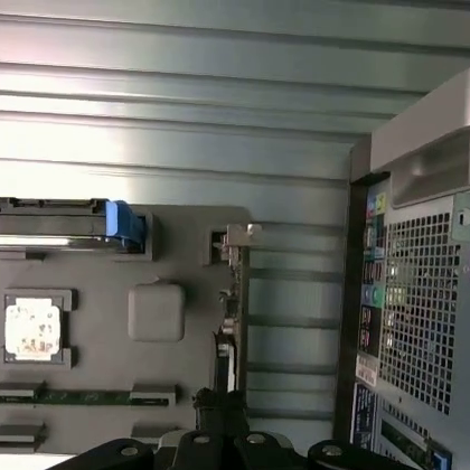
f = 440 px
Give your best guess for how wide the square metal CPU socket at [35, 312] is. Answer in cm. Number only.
4.9
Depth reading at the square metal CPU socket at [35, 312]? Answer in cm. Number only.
34.9
